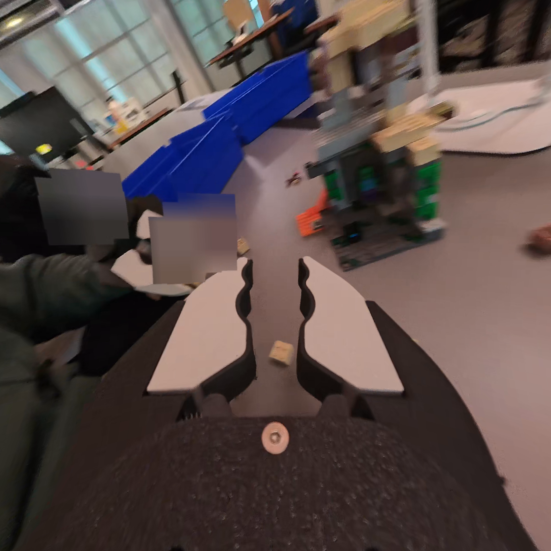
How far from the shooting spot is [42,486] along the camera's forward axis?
0.644ft

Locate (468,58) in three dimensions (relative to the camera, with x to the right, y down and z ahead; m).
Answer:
(1.383, -1.554, 1.659)

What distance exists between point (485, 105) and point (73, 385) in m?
0.635

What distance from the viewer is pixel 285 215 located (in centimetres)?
35.8

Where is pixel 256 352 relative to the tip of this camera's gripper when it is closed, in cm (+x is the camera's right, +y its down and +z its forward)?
(-1.9, 8.5, 8.3)

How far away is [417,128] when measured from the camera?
0.598ft

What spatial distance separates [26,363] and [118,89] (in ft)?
22.108

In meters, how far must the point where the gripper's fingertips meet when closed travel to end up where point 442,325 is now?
0.139

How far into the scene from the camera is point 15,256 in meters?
0.880

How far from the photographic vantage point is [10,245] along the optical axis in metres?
0.866

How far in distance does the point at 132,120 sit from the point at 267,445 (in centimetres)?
339.9

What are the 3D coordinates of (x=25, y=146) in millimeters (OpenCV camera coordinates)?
(-4102, -2125, 3800)

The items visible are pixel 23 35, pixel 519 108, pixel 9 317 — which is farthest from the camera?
pixel 23 35

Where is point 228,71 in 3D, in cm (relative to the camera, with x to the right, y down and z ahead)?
(-93.4, -402.7, 457.2)

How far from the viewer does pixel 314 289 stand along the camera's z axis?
10.0 centimetres

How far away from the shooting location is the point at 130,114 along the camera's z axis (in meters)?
2.524

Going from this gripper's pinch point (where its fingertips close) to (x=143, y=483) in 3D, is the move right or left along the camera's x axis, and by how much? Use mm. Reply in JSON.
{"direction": "left", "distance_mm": 25}

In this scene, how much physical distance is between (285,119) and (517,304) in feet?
2.310

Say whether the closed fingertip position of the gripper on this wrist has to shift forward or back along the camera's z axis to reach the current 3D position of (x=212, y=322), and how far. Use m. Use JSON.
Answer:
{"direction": "back", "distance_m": 0.060}

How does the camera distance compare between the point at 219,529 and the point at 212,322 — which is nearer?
the point at 219,529

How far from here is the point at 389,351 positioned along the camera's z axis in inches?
2.89

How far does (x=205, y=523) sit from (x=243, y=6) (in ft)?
12.590

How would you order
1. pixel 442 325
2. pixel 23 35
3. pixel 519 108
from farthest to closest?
pixel 23 35, pixel 519 108, pixel 442 325

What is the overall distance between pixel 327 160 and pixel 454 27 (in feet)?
6.795

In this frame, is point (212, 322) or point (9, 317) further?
point (9, 317)

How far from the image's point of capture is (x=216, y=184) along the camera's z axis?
50.2 cm
